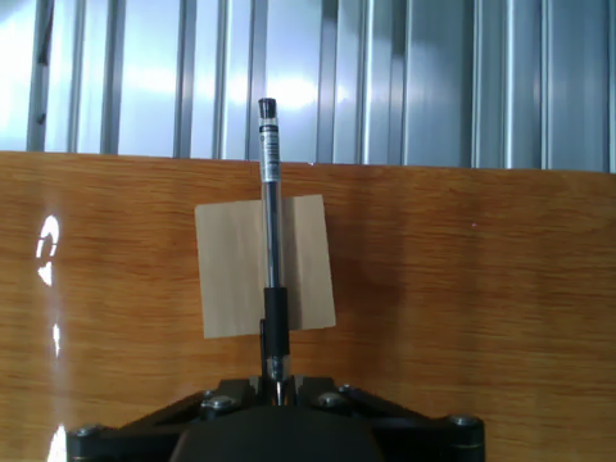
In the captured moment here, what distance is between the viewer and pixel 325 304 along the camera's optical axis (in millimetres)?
261

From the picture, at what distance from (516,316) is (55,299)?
248mm

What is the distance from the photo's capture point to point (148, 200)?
313 mm

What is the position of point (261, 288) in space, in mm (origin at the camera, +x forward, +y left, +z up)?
(257, 21, -25)

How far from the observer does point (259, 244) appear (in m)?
0.26

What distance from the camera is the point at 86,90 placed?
0.32 m

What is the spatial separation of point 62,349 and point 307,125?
18.0 centimetres

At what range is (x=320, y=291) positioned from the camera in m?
0.26

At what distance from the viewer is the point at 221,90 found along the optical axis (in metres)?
0.32

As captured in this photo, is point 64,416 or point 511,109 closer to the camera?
point 64,416

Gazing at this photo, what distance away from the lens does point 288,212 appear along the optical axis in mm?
260

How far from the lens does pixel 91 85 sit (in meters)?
0.32

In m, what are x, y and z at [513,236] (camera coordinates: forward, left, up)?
(0.322, -0.112, -0.003)

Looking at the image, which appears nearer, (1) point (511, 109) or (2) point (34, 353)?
(2) point (34, 353)

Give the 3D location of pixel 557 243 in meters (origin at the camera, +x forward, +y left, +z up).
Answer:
(0.323, -0.136, -0.007)

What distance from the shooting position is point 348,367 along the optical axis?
314mm

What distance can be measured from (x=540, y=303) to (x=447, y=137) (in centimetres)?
10.3

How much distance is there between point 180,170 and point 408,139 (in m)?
0.13

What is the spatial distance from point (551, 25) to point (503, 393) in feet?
0.68

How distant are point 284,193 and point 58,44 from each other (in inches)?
5.97
